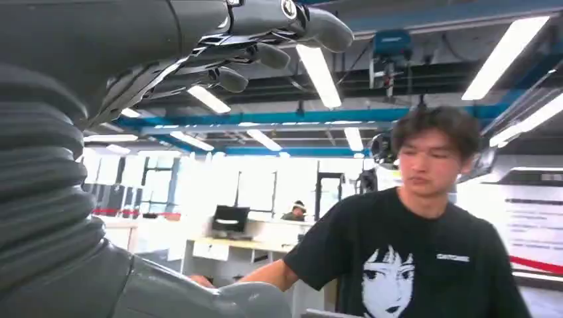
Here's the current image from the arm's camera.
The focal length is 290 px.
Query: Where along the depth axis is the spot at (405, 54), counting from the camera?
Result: 2.00 meters.
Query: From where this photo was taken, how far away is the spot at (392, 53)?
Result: 1.99 meters.
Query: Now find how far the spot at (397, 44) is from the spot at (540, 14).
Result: 1.02 meters.
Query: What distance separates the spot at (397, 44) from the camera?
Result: 1.97 meters.
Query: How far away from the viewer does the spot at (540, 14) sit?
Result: 1.98 meters.
